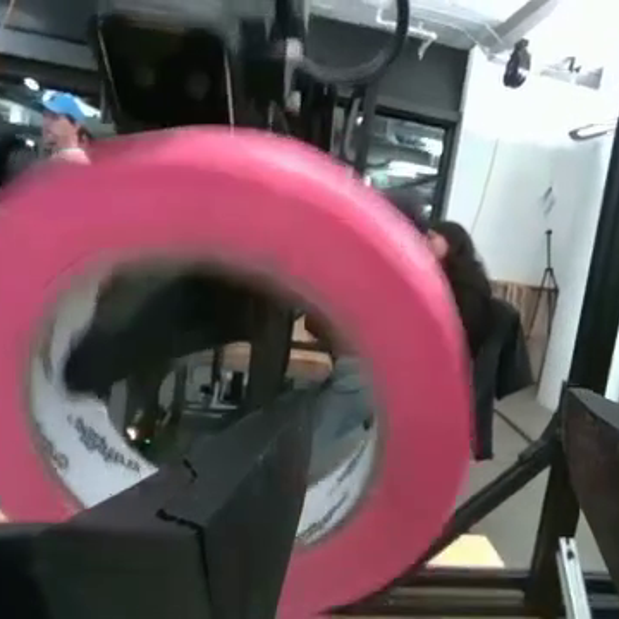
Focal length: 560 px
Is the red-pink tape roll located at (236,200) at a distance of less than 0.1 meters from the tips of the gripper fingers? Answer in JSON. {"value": true}
